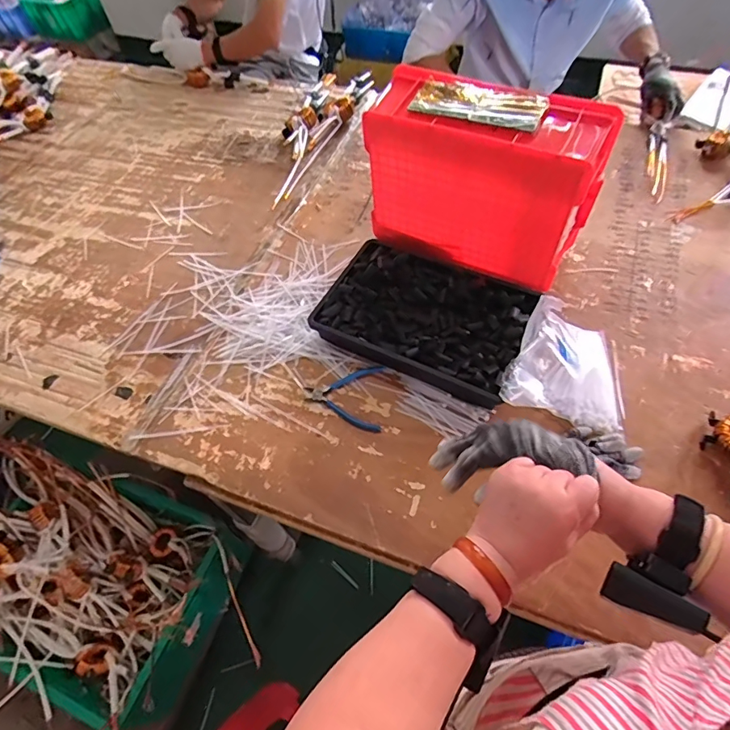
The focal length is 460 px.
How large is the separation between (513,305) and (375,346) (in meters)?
0.257

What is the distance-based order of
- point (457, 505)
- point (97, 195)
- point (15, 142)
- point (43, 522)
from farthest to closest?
point (15, 142) > point (97, 195) > point (43, 522) > point (457, 505)

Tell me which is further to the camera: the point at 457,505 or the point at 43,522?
the point at 43,522

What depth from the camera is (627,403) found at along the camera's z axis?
30.14 inches

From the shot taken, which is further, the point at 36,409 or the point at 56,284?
the point at 56,284

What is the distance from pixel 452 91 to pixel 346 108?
1.801 ft

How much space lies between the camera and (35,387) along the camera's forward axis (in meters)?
0.861

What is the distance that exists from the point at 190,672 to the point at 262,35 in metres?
1.808

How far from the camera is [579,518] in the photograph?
14.14 inches

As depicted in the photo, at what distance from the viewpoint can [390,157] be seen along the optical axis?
0.824m

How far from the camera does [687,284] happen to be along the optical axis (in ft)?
2.876

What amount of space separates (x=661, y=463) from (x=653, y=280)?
0.388m

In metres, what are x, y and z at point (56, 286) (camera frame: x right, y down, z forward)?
(-0.671, -0.172, 1.010)

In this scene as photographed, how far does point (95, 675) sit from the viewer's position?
93.0cm

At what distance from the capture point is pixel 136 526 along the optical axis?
1112 millimetres

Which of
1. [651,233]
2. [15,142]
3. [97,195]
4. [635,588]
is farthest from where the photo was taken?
[15,142]

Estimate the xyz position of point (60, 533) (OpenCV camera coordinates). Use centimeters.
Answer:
(-68.7, 37.9, 104.3)

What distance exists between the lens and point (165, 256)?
1.030m

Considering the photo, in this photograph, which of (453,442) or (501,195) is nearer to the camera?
(453,442)

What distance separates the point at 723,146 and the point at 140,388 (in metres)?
1.337

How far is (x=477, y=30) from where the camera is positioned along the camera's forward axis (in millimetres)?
1192

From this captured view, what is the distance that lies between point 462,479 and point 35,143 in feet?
5.113

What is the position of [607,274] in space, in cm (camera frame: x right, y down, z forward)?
(48.1, -18.0, 91.8)
